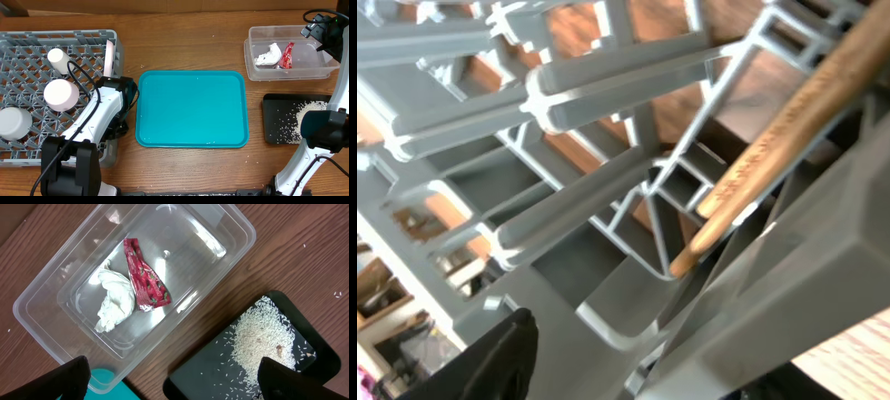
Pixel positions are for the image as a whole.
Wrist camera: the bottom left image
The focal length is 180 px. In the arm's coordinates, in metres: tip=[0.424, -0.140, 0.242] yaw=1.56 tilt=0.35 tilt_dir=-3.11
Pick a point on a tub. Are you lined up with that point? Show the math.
Tub: pixel (228, 231)
Going straight down, the gripper lands at: (174, 317)
Error right in the image ≈ 0.087 m
Error up in the image ≈ 0.134 m
Image right, in the arm's axes = (cos(yaw), sin(yaw)) = (cos(1.56), sin(1.56)) = (0.011, 1.000)
Image up, in the arm's axes = (-sin(yaw), cos(yaw)) = (-1.000, 0.011)
Move = error right * image right + error up * image up = 0.087 * (0.011, 1.000) + 0.134 * (-1.000, 0.011) = (-0.133, 0.088) m
New position = tip + move = (0.424, -0.140) + (-0.133, 0.088) = (0.291, -0.052) m
Distance to move = sqrt((-0.133)^2 + 0.088^2) = 0.159 m
Lined up (within 0.02 m)? 0.159 >= 0.02, so no
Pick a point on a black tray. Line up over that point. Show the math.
Black tray: pixel (218, 367)
Going straight down, the gripper lands at: (174, 317)
Error right in the image ≈ 0.087 m
Error up in the image ≈ -0.113 m
Image right, in the arm's axes = (cos(yaw), sin(yaw)) = (cos(1.56), sin(1.56)) = (0.011, 1.000)
Image up, in the arm's axes = (-sin(yaw), cos(yaw)) = (-1.000, 0.011)
Move = error right * image right + error up * image up = 0.087 * (0.011, 1.000) + (-0.113) * (-1.000, 0.011) = (0.114, 0.086) m
New position = tip + move = (0.424, -0.140) + (0.114, 0.086) = (0.538, -0.054) m
Distance to move = sqrt(0.114^2 + 0.086^2) = 0.143 m
Lined up already (within 0.02 m)? 0.143 >= 0.02, so no
